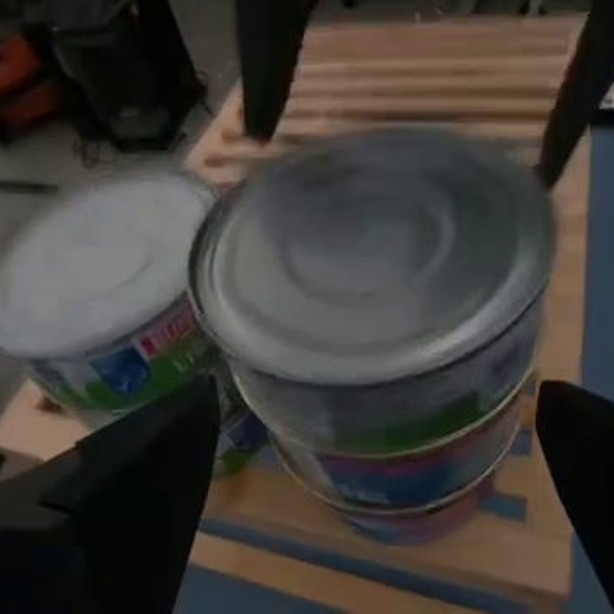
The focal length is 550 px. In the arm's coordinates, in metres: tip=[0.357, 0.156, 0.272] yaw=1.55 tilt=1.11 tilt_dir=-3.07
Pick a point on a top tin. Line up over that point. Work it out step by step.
Top tin: at (374, 253)
Spot straight below the gripper: (385, 408)
Offset right in the picture ~ 0.001 m
Offset up in the picture ~ 0.029 m
Picture right, in the arm's axes = (cos(yaw), sin(yaw)) = (cos(1.55), sin(1.55)) = (0.021, 1.000)
Picture up, in the arm's axes = (-sin(yaw), cos(yaw)) = (-1.000, 0.021)
Move = offset right * picture right + offset up * picture up = 0.001 * (0.021, 1.000) + 0.029 * (-1.000, 0.021) = (-0.029, 0.002) m
Target = tip + move = (0.357, 0.156) + (-0.029, 0.002) = (0.328, 0.158) m
Distance to move = sqrt((-0.029)**2 + 0.002**2) = 0.029 m
Lined up to begin with (within 0.02 m)? 0.029 >= 0.02, so no
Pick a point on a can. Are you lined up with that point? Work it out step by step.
Can: at (82, 309)
Spot straight below the gripper: (385, 408)
Offset right in the picture ~ -0.084 m
Offset up in the picture ~ 0.046 m
Picture right, in the arm's axes = (cos(yaw), sin(yaw)) = (cos(1.55), sin(1.55)) = (0.021, 1.000)
Picture up, in the arm's axes = (-sin(yaw), cos(yaw)) = (-1.000, 0.021)
Move = offset right * picture right + offset up * picture up = -0.084 * (0.021, 1.000) + 0.046 * (-1.000, 0.021) = (-0.048, -0.083) m
Target = tip + move = (0.357, 0.156) + (-0.048, -0.083) = (0.309, 0.073) m
Distance to move = sqrt((-0.048)**2 + (-0.083)**2) = 0.096 m
Lined up (within 0.02 m)? 0.096 >= 0.02, so no
